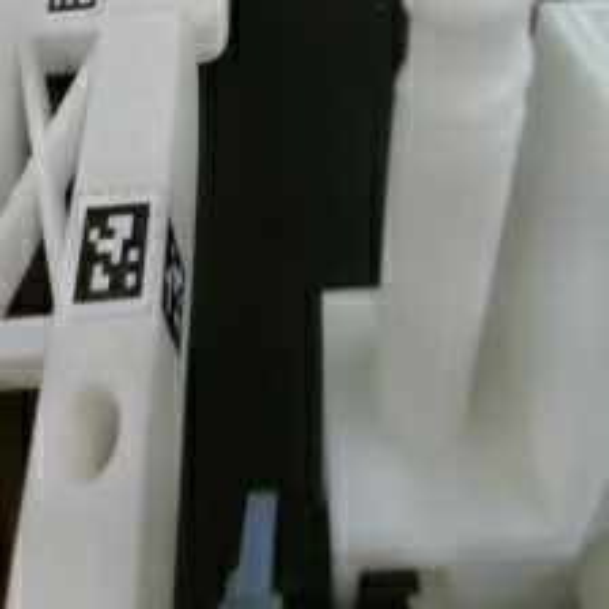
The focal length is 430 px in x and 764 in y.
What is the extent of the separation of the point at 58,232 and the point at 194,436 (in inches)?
2.36

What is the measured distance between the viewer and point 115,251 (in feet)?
0.429

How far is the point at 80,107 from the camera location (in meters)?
0.162

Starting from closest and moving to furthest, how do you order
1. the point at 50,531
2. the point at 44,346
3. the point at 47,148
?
1. the point at 50,531
2. the point at 44,346
3. the point at 47,148

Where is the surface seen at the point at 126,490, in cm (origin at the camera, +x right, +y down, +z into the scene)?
(-4.6, 2.7, 10.9)

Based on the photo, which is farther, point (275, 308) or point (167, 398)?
point (275, 308)

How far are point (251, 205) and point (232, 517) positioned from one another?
0.233ft

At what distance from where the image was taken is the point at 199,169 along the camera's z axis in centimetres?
17.9

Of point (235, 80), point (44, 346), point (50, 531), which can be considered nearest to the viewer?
point (50, 531)

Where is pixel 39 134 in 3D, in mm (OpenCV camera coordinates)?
(-99, -34, 158)

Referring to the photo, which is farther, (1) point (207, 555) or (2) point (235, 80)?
(2) point (235, 80)

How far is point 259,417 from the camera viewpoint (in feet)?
0.481

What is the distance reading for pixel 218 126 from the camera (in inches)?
7.34

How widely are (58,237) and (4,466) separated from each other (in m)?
0.046

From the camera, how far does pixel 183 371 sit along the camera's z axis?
0.148 m

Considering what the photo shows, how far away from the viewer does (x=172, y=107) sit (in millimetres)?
150

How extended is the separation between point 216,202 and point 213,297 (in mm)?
26

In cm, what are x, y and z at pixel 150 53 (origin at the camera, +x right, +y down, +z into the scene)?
(-5.8, -5.1, 15.8)

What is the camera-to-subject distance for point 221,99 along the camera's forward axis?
7.53 inches

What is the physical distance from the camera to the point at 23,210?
0.487 ft

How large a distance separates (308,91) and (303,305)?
2.50 inches

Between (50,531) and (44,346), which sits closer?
(50,531)

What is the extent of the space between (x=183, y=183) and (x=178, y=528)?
68 millimetres
